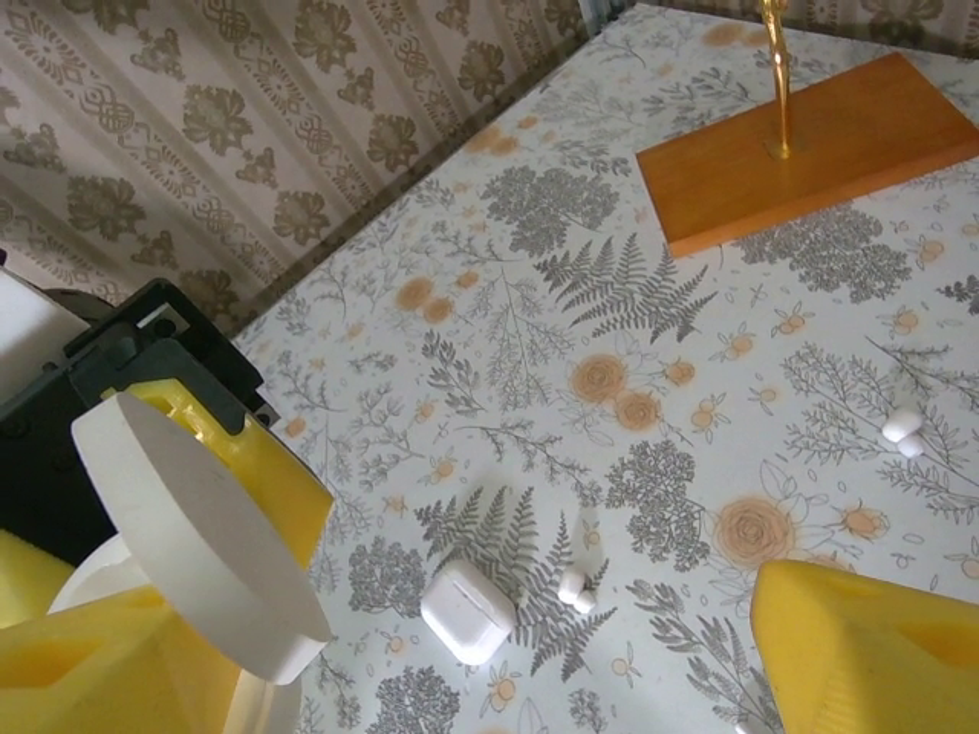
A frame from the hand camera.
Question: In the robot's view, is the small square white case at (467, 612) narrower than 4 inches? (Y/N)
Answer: Y.

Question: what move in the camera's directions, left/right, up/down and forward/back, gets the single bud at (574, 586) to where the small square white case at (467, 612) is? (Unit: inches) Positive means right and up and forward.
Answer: -2.4, -0.7, 0.3

